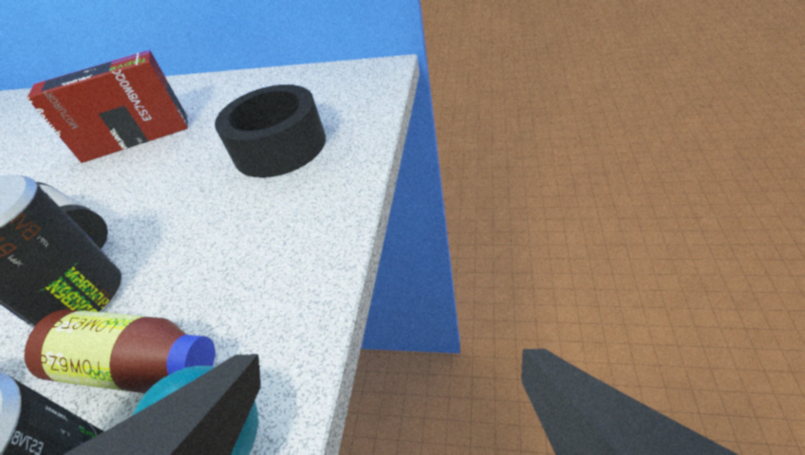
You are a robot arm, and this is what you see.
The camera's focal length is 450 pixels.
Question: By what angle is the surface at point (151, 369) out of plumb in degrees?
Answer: About 32°.

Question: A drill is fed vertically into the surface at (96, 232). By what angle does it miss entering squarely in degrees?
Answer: About 90°.

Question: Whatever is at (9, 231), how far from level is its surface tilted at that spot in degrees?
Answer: About 90°.

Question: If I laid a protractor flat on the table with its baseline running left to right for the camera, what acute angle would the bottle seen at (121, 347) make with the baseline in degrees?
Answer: About 10°.

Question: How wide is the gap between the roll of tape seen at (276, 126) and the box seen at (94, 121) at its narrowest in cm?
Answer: About 9.7 cm.

